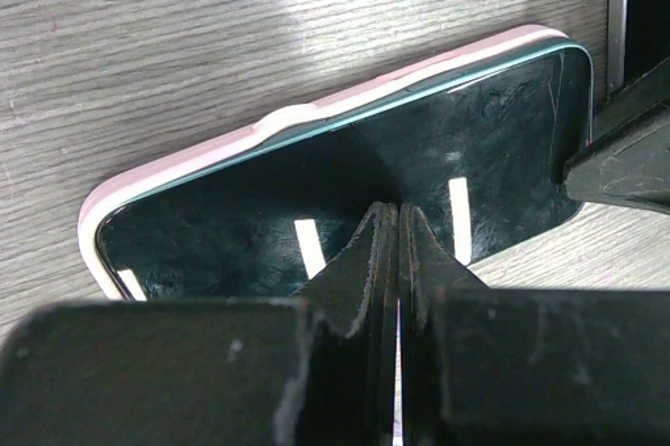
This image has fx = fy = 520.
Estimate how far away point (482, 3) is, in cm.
15.5
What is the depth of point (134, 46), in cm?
11.8
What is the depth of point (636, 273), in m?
0.259
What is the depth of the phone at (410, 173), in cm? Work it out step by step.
Physical size ≈ 15.0 cm
Opposite edges: (97, 281), (590, 112)
Size in pixels = √((590 − 97)² + (281 − 112)²) = 521 px
Distance = focal length × physical size ÷ size in pixels = 520 × 15.0 ÷ 521 = 15.0 cm
